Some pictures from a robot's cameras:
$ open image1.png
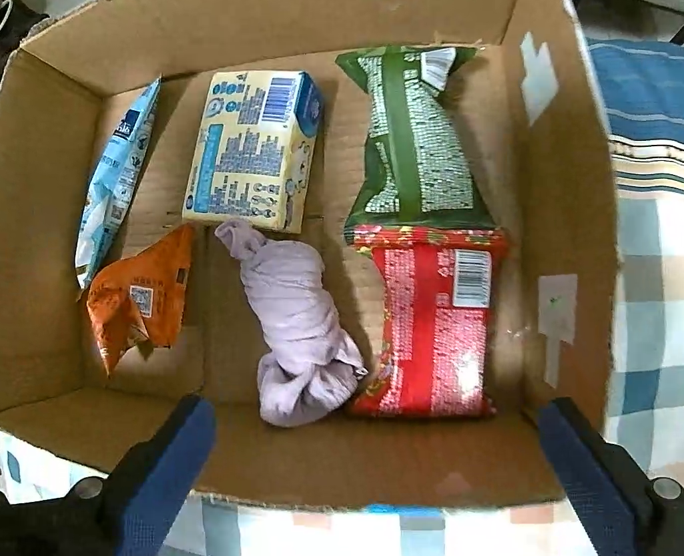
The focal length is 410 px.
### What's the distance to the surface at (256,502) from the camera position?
13.5 centimeters

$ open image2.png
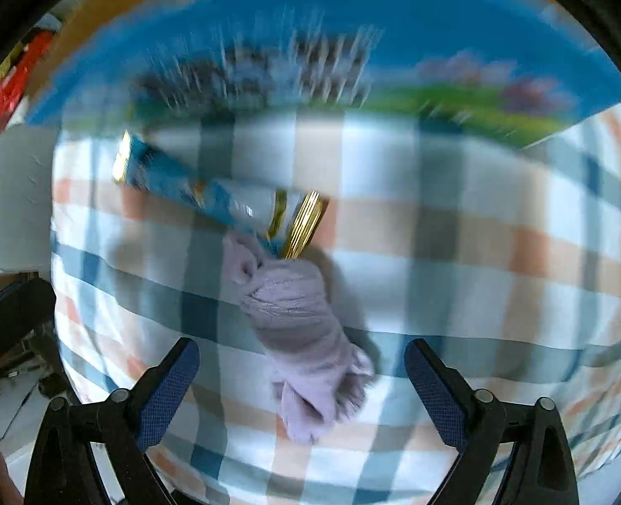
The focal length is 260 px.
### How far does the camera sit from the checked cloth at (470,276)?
13.6 centimeters

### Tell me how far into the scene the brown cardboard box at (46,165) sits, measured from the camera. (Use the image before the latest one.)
24.2 centimeters

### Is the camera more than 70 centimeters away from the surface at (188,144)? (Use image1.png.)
Nope

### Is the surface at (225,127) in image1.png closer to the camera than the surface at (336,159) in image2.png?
Nope

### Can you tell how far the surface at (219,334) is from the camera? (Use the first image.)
25.8 centimeters

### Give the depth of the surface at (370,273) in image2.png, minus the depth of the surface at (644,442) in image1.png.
-5.2 centimeters

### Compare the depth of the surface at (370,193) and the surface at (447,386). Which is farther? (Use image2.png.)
The surface at (370,193)

